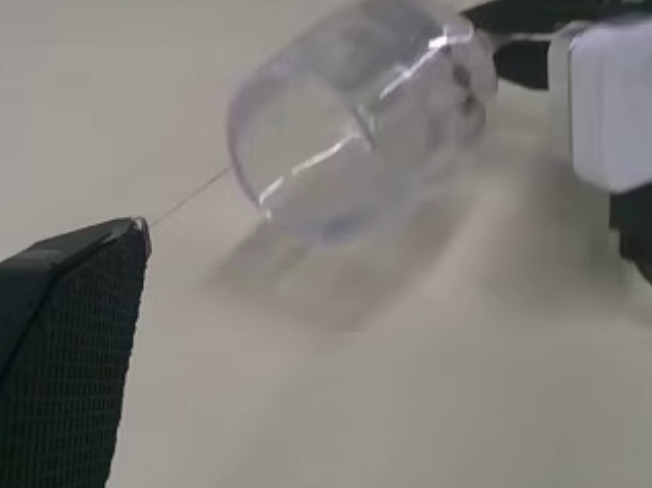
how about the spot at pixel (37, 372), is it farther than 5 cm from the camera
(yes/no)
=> Yes.
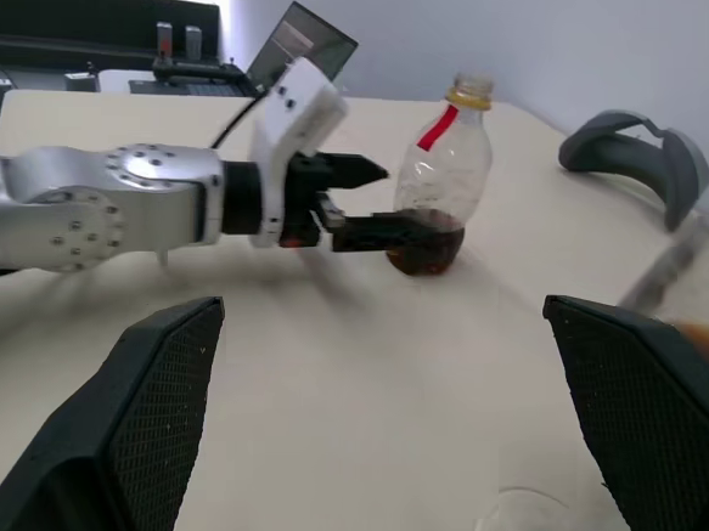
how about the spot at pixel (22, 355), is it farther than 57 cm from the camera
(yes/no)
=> No.
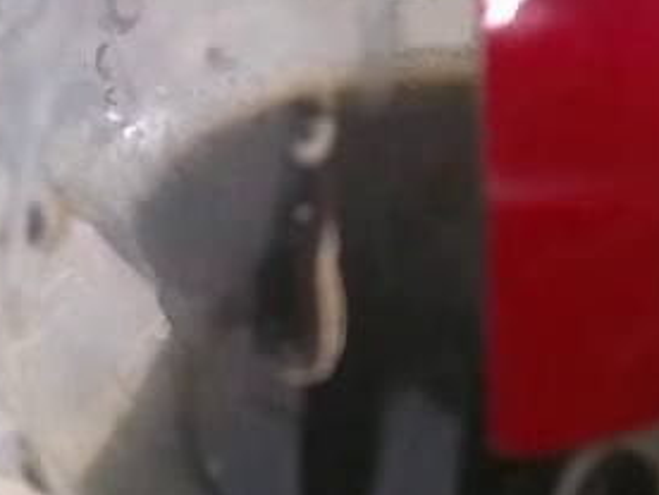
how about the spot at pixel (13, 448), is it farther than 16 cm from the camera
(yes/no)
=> Yes.
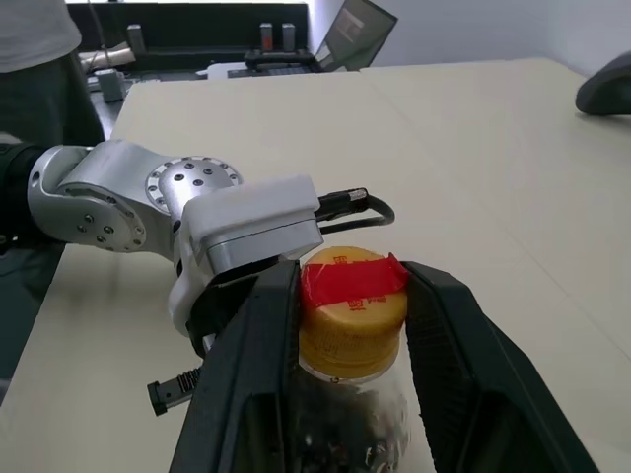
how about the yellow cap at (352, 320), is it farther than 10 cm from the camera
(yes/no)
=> No.
